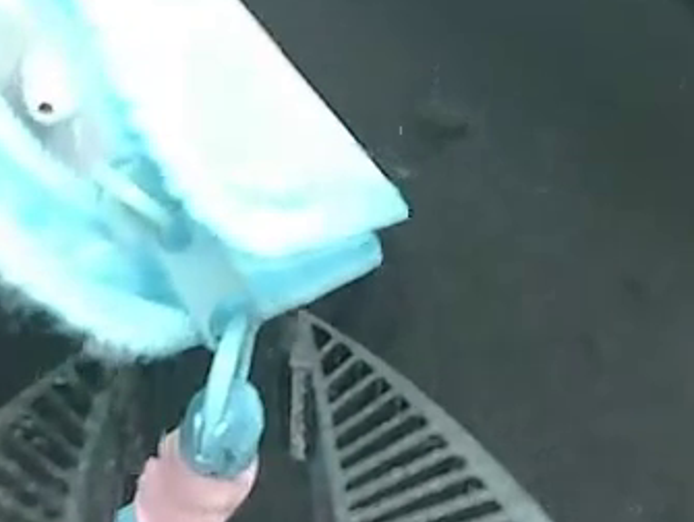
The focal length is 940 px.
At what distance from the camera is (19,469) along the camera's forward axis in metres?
0.10

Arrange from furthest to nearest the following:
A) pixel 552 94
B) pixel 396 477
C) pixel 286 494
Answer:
pixel 552 94
pixel 286 494
pixel 396 477

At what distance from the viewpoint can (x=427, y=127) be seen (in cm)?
34.8

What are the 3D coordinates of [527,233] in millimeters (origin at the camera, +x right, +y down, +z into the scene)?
(64, -10, 348)

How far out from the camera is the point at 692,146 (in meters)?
0.41

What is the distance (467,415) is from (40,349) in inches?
5.28

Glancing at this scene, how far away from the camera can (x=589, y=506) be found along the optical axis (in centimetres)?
30.9

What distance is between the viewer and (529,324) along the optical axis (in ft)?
1.08

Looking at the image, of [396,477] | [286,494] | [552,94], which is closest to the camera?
[396,477]

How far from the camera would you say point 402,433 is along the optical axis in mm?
109

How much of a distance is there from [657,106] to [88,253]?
35.5 centimetres

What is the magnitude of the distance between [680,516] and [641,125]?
16.2 cm

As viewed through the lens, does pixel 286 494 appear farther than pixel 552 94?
No

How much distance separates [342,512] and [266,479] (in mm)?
168

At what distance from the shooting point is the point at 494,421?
306mm

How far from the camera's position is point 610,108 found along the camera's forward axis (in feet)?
1.32

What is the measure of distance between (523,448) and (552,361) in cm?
3.6

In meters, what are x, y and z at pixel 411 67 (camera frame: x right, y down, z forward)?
(0.024, -0.073, 0.358)

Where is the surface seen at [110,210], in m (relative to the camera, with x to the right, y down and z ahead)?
(-0.028, -0.006, 0.108)

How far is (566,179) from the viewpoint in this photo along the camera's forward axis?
0.37 metres

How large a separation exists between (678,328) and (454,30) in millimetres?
141

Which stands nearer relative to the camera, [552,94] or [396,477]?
[396,477]

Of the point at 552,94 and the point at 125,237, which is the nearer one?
the point at 125,237
